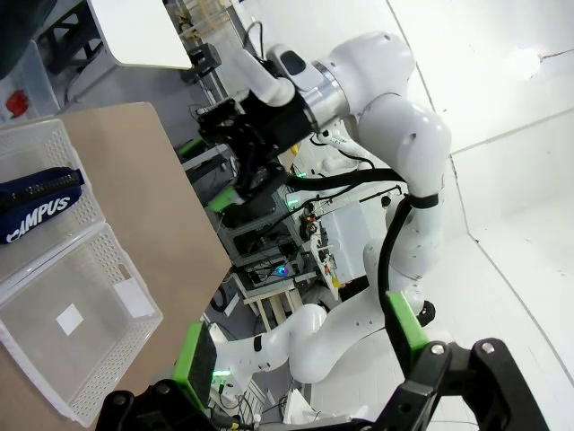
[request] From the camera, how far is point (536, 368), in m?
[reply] About 1.881 m.
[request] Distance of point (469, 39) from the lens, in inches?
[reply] About 129.6 in.
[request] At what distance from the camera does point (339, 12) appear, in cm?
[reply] About 344.1 cm.
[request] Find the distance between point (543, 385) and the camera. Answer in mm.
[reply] About 1705 mm.
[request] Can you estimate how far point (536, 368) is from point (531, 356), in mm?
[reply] About 161 mm.
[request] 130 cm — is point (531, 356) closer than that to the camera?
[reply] No.
